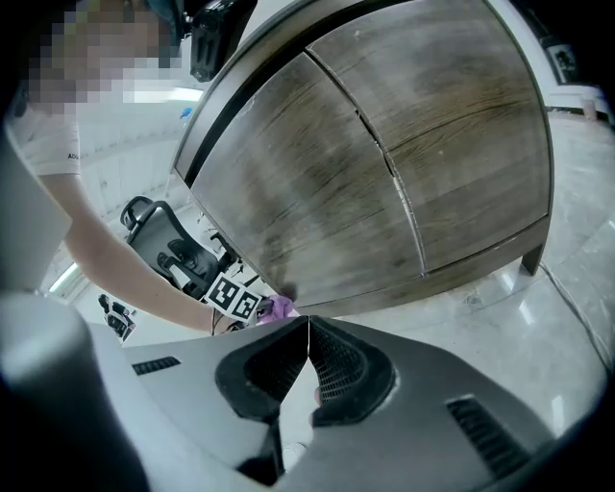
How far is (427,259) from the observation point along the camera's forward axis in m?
0.24

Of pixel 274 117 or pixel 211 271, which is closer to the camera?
pixel 274 117

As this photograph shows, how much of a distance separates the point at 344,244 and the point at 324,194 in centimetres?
10.1

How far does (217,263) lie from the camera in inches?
34.73

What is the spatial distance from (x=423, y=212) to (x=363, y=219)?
102mm

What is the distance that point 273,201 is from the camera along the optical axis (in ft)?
0.85

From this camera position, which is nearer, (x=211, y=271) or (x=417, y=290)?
(x=417, y=290)

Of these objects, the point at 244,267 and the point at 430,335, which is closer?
the point at 430,335

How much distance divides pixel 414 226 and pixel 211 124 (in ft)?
1.35

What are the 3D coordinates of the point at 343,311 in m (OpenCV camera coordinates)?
(0.099, 0.191, 0.393)

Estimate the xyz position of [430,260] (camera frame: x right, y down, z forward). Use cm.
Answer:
(24.0, 3.1, 24.1)

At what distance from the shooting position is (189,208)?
392.5 centimetres

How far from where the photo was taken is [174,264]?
0.74 m

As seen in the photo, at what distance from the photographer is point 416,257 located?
0.806 ft

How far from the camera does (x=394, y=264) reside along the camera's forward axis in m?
0.27

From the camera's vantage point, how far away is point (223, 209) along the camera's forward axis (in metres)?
0.30

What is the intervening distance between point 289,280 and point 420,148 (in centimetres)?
37.7
